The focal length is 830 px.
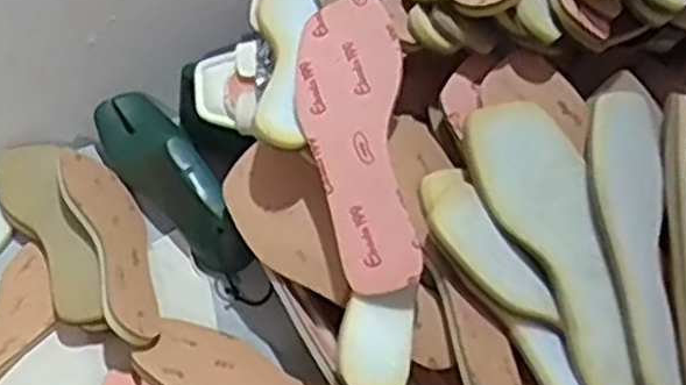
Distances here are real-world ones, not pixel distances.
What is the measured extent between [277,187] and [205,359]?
15.3 cm

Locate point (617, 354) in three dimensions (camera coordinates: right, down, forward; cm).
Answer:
(19.9, 11.9, 62.5)

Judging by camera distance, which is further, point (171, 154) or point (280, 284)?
point (171, 154)

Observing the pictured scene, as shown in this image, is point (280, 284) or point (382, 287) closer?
point (382, 287)

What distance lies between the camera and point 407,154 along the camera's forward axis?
0.66 metres

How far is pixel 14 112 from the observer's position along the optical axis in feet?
2.59

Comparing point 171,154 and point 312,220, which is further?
point 171,154

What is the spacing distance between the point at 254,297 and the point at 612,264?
30.0 centimetres

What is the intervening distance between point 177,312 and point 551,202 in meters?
0.33

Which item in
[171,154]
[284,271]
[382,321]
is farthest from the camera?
[171,154]

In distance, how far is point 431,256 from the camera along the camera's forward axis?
0.62m

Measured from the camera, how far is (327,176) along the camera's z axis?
62.6 cm

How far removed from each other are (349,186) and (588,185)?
6.95 inches

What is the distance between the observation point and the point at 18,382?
66.2 cm

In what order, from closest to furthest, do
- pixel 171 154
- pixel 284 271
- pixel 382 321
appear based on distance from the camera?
pixel 382 321 → pixel 284 271 → pixel 171 154

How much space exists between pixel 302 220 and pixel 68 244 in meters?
0.23

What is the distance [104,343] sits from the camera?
27.04 inches

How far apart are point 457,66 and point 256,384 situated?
0.968ft

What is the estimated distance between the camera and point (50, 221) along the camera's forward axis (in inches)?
29.48

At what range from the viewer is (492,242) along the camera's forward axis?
633 millimetres

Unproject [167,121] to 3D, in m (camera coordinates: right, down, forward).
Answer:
(-0.185, -0.075, 0.863)

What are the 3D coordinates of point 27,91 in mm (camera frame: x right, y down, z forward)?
(-307, -99, 784)

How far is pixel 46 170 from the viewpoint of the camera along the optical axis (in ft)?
2.60
